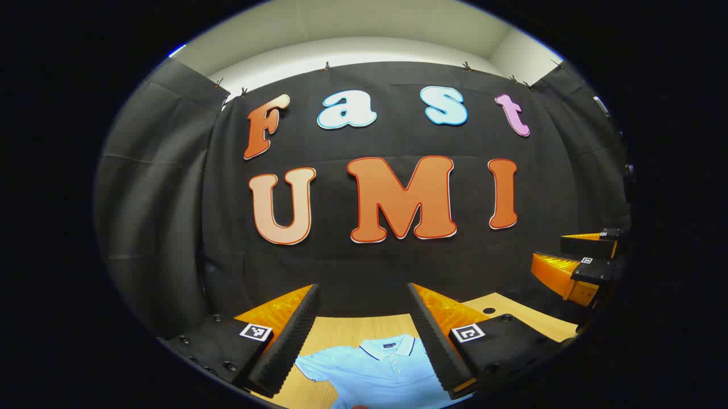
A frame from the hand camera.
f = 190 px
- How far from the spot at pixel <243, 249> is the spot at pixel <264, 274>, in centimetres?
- 14.9 cm
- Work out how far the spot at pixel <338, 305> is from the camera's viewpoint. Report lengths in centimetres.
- 61.4 cm
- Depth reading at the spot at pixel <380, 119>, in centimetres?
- 61.8 cm
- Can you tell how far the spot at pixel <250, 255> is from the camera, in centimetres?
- 62.0 cm
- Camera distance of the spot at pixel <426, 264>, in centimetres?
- 60.8 cm
